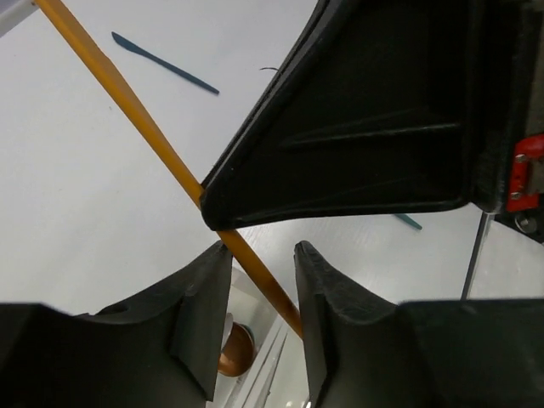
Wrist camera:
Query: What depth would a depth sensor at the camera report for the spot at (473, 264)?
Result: 41.3 centimeters
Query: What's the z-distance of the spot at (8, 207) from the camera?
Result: 36.4 centimeters
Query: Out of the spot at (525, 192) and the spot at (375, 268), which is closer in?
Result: the spot at (525, 192)
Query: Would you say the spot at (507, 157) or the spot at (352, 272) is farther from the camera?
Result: the spot at (352, 272)
